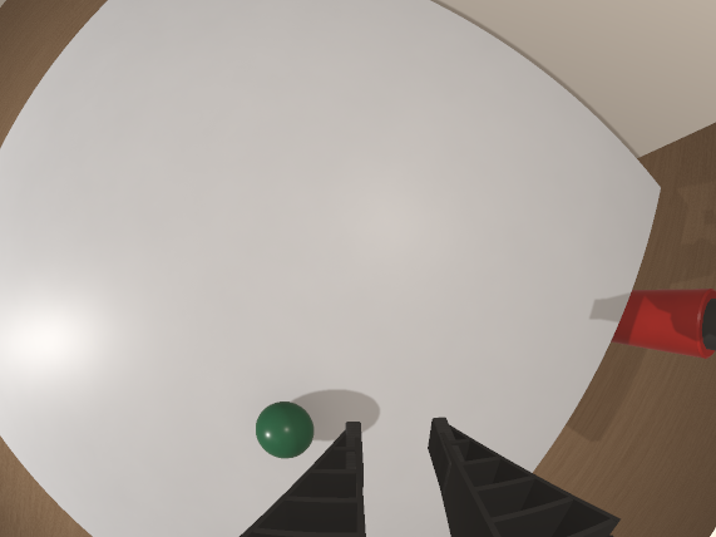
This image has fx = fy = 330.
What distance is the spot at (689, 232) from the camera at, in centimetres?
120 cm
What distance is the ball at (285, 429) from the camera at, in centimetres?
20 cm
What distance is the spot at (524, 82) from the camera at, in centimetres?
27 cm
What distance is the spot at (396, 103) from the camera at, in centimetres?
26 cm
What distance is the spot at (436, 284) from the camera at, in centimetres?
25 cm
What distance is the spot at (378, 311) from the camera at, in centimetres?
25 cm
